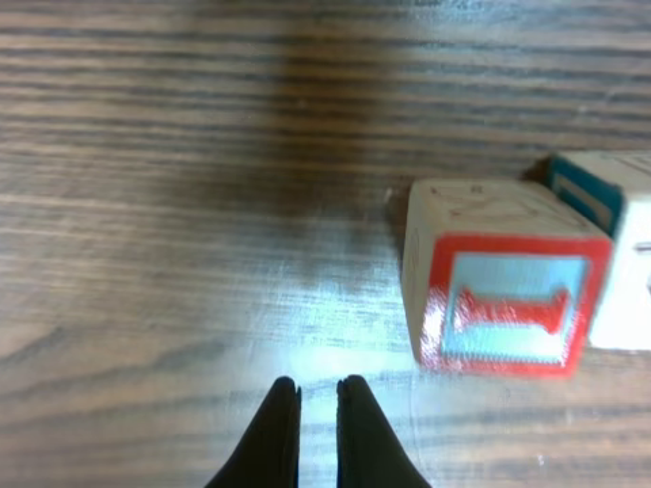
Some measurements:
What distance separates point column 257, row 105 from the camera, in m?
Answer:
Approximately 0.096 metres.
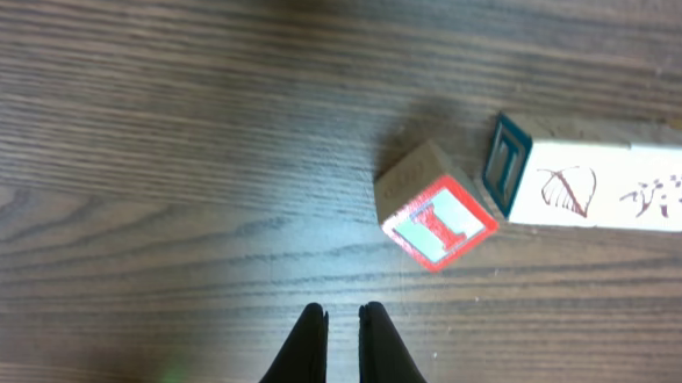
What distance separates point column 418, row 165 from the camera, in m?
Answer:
Approximately 0.134 metres.
